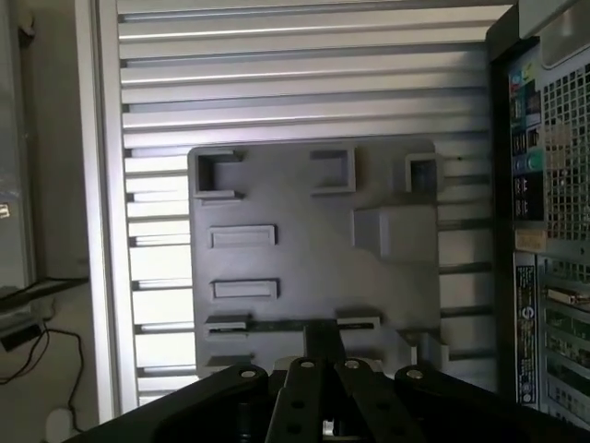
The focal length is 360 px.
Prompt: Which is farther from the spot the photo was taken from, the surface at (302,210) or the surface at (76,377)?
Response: The surface at (76,377).

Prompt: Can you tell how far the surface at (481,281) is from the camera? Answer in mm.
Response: 326 millimeters.

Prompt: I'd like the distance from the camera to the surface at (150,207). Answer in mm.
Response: 326 millimeters.

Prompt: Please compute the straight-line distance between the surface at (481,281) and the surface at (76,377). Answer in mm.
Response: 1334 millimeters.

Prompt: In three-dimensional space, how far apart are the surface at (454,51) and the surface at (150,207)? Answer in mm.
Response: 306 millimeters.

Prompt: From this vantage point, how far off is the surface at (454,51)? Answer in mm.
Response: 320 millimeters.

